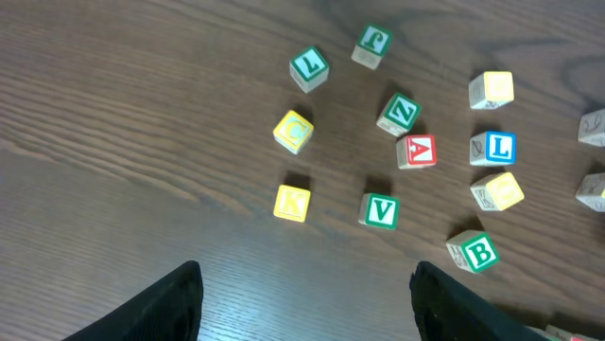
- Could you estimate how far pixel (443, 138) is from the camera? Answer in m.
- 0.335 metres
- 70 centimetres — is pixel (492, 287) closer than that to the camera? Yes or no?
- Yes
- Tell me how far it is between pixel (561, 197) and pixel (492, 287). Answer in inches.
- 5.0 inches
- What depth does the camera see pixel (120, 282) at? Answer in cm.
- 30.8 centimetres
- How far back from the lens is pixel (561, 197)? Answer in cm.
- 33.1 centimetres
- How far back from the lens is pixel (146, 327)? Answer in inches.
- 2.5 inches
